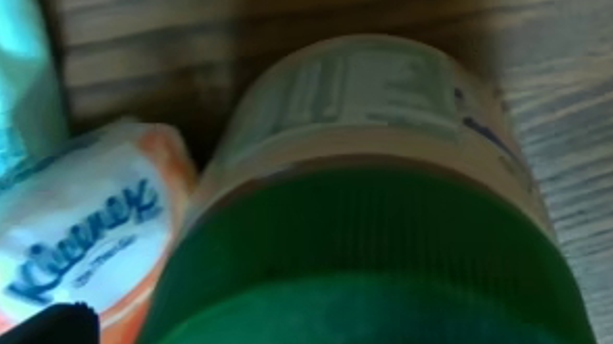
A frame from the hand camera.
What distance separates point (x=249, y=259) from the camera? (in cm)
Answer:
7.8 cm
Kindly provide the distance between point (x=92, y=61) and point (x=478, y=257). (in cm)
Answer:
10.9 cm
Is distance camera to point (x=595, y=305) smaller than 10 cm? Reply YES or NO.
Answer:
NO
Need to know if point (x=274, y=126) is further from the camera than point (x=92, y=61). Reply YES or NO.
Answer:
NO
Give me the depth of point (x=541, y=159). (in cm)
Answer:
15.7 cm
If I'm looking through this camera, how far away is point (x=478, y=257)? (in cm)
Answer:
7.6 cm
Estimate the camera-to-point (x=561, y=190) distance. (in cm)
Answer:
16.1 cm
